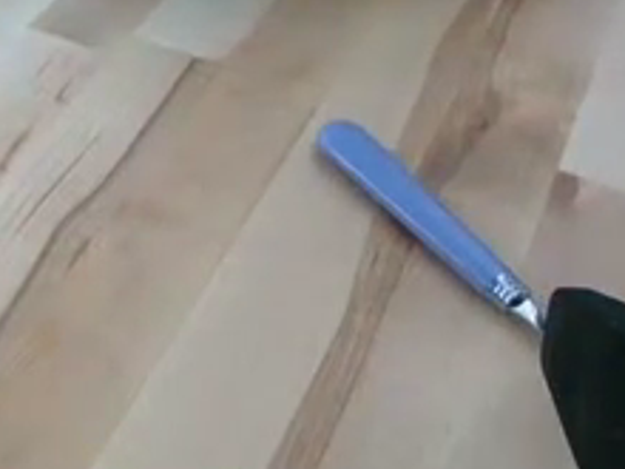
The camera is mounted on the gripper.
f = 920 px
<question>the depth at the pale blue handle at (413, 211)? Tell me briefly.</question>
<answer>Roughly 31.8 cm from the viewpoint.</answer>
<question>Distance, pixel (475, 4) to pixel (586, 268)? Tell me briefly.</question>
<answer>That's roughly 14.0 cm.</answer>
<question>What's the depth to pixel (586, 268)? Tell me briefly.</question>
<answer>Its depth is about 31.8 cm.</answer>
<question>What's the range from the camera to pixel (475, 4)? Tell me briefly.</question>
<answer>40.3 cm, roughly.</answer>
